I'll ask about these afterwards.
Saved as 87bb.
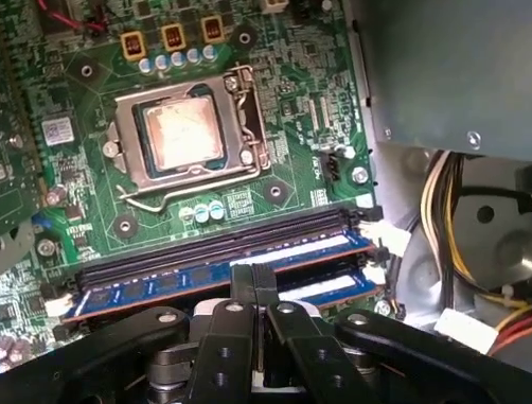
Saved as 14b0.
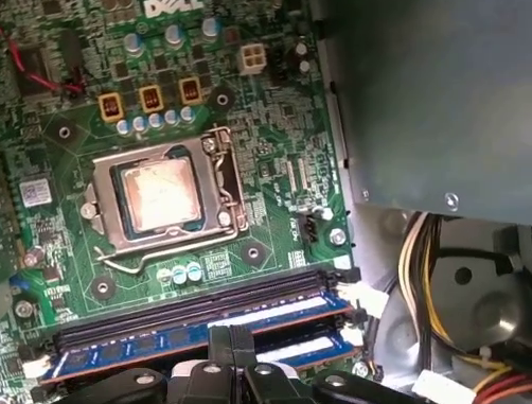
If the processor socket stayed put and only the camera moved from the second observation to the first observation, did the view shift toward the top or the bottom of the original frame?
the bottom
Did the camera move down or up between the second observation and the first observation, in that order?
down
